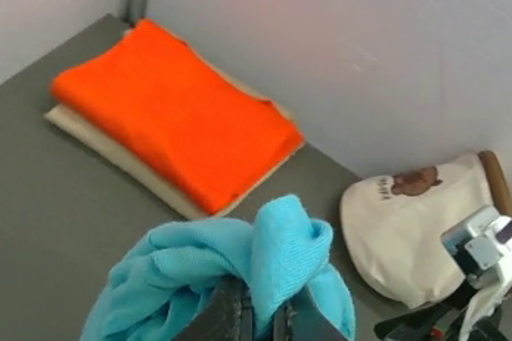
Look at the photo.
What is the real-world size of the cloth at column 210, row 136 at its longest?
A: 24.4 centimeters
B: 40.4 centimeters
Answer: A: 24.4 centimeters
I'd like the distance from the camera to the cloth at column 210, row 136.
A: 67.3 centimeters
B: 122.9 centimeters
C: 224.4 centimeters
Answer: A: 67.3 centimeters
